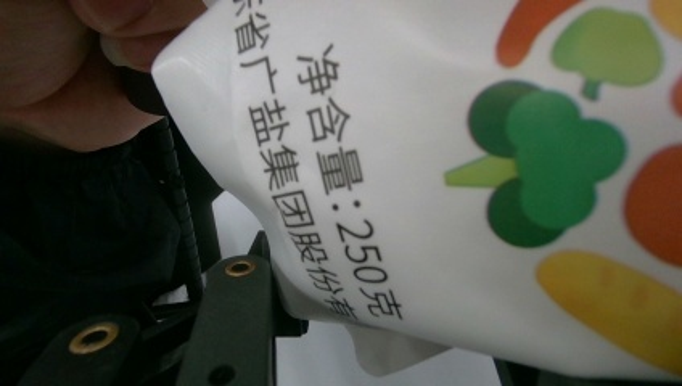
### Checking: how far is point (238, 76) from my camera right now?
6.4 centimetres.

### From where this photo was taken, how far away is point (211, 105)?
6.8 centimetres.

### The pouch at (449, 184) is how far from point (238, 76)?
4.2 centimetres.

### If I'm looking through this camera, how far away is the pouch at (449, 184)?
5.3 centimetres.

